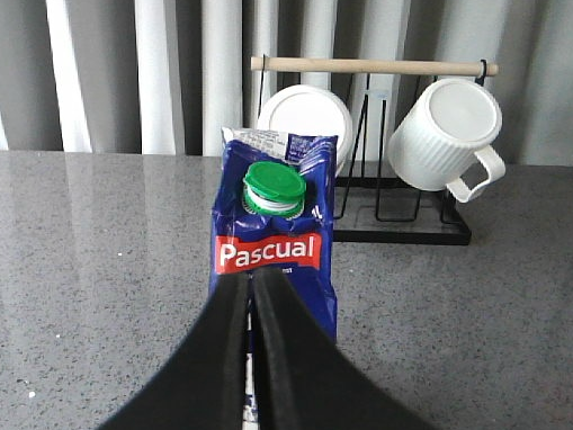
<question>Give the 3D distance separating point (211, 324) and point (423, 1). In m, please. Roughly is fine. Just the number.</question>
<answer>0.70</answer>
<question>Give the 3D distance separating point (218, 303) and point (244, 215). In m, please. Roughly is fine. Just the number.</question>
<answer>0.17</answer>
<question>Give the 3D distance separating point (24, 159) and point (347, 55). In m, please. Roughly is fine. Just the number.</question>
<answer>0.45</answer>
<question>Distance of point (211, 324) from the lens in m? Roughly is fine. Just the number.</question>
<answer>0.09</answer>
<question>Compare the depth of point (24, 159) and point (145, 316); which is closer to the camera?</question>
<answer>point (145, 316)</answer>
